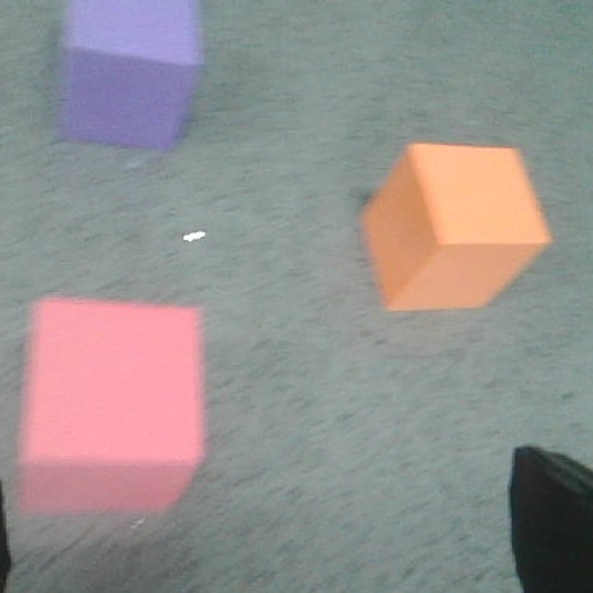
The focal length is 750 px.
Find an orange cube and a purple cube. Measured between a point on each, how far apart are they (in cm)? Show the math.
Orange cube: pixel (454, 222), depth ≈ 35.4 cm
Purple cube: pixel (135, 54), depth ≈ 34.5 cm
Difference in the image plane ≈ 16.7 cm
Depth difference = 35.4 - 34.5 = 0.9 cm
Straight-line distance = sqrt(difference in the image plane^2 + depth difference^2) = sqrt(16.7^2 + 0.9^2) = 16.7 cm
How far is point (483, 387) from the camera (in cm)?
38.5
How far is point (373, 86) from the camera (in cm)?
47.5
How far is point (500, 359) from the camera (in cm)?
39.4
